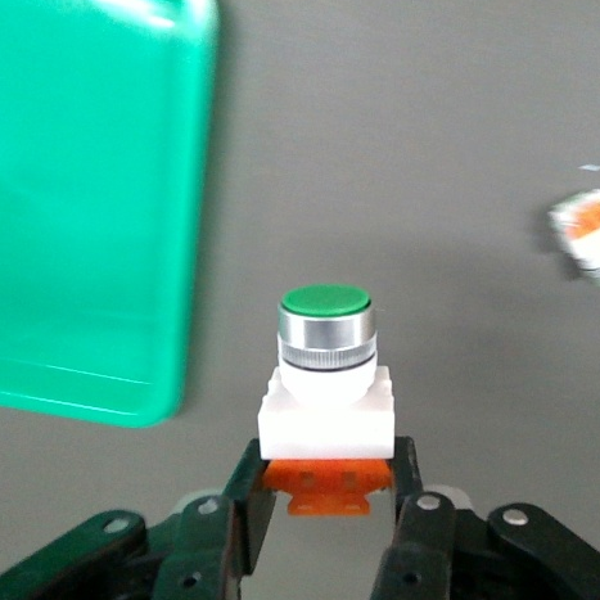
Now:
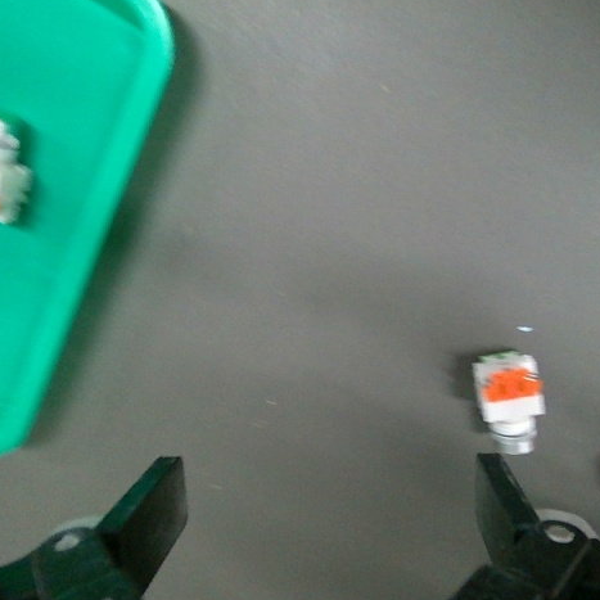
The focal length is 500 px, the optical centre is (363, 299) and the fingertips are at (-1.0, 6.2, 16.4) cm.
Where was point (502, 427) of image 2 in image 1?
[595, 262]
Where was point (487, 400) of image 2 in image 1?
[575, 239]
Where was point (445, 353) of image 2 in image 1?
[520, 215]
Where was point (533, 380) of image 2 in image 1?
out of view
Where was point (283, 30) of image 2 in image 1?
out of view
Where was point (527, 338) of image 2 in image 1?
[596, 175]
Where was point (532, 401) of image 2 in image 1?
out of view
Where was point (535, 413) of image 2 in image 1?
out of view
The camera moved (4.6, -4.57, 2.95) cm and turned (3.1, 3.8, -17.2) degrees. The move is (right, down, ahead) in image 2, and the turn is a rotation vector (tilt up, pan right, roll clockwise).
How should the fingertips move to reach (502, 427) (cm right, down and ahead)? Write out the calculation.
Same point in image 1: (595, 262)
Lens distortion: small
Corrected for the turn = (595, 262) rotated by (-3.1, -3.8, 17.2) degrees = (553, 353)
Disparity in y = 353 − 427 = -74 px
Pixels from centre = 353 − 299 = 54 px
Depth = (focal length × move down − pixels from centre × move ahead) / disparity = (500 × (-4.57) − 54 × 2.95) / (-74) = (-2285 − 159.3) / (-74) = -2444.3 / (-74) = 33.0 cm
Right of the camera = (x − centre x) × depth / focal length = (502 − 363) × 33.0 / 500 = 9.2 cm
Down from the camera = (y − centre y) × depth / focal length = (427 − 299) × 33.0 / 500 = 8.4 cm
From the fingertips = (right, down, depth) − fingertips = (9.2, 8.4, 33.0) − (-1.0, 6.2, 16.4) = (10.2, 2.2, 16.6) cm
Between the fingers? no
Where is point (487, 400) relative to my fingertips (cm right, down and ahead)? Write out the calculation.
Same point in image 1: (575, 239)
Lens distortion: small
Corrected for the turn = (575, 239) rotated by (-3.1, -3.8, 17.2) degrees = (541, 326)
Disparity in y = 326 − 400 = -74 px
Pixels from centre = 326 − 299 = 27 px
Depth = (focal length × move down − pixels from centre × move ahead) / disparity = (500 × (-4.57) − 27 × 2.95) / (-74) = (-2285 − 79.65) / (-74) = -2364.65 / (-74) = 32.0 cm
Right of the camera = (x − centre x) × depth / focal length = (487 − 363) × 32.0 / 500 = 7.9 cm
Down from the camera = (y − centre y) × depth / focal length = (400 − 299) × 32.0 / 500 = 6.5 cm
From the fingertips = (right, down, depth) − fingertips = (7.9, 6.5, 32.0) − (-1.0, 6.2, 16.4) = (8.9, 0.3, 15.6) cm
Between the fingers? no
